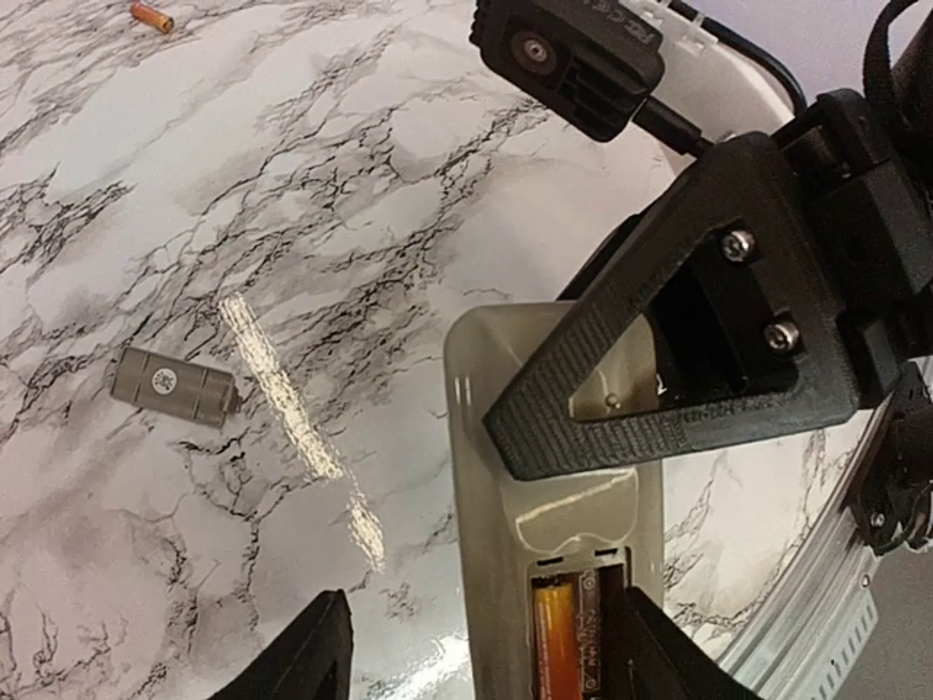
1. What horizontal-and-vertical displacement aligns the gripper with the small grey cover plate at (175, 385), in mm?
Left 128 mm; up 3 mm.
2. Work out how far left or right the remote control at (516, 522) is from the claw. I need it in mm.
Right 7 mm.
3. How much more forward travel do the fingers need to be level with the remote control at (516, 522), in mm?
12 mm.
